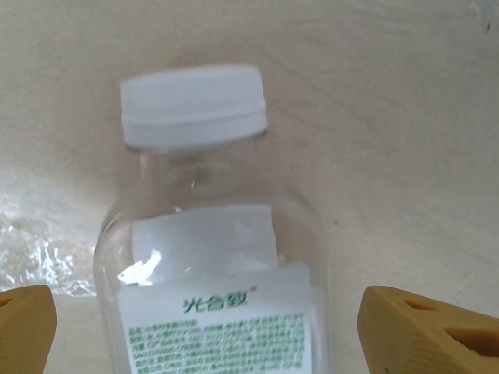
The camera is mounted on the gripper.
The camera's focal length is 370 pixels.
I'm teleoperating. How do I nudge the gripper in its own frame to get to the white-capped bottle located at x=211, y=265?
right 1 mm; up 2 mm; forward 12 mm
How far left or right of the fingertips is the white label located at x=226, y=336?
right 6 mm
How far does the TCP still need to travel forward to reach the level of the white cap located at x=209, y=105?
55 mm
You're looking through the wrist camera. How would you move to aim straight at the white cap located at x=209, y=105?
right 1 mm; up 35 mm
